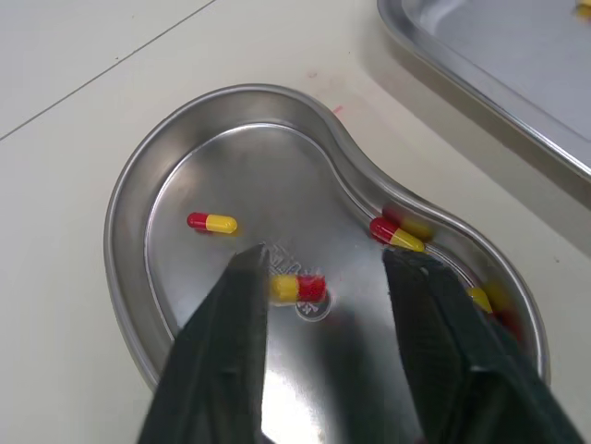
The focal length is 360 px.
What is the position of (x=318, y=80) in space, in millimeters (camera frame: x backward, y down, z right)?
(-190, -75, 11)

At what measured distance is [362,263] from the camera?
14.3 cm

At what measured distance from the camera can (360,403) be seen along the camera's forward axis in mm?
122

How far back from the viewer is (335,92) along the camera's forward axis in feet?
0.606

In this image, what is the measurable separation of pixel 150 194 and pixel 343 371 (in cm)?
11.6

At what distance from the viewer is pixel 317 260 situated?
0.484 ft

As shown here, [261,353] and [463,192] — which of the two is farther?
[463,192]

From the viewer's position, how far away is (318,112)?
15.3 centimetres

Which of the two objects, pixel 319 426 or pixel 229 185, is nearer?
pixel 319 426

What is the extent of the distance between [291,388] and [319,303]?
0.032 metres

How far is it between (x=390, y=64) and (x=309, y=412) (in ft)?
0.532

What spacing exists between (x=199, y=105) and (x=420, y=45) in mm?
101

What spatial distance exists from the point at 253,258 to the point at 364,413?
71 millimetres

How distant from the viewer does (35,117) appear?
0.232 metres

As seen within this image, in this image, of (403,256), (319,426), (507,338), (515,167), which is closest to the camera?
(507,338)

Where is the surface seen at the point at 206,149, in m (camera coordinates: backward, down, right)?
(-0.179, -0.037, -0.045)

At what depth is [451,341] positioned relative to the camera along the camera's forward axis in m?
0.060

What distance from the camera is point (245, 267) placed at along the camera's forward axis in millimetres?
82

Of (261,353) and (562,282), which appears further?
(562,282)

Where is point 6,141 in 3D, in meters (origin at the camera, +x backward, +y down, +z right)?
(-0.227, -0.052, -0.184)

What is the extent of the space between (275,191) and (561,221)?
0.378 feet

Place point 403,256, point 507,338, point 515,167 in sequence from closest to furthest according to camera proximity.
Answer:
point 507,338 → point 403,256 → point 515,167

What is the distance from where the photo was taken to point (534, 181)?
5.76 inches
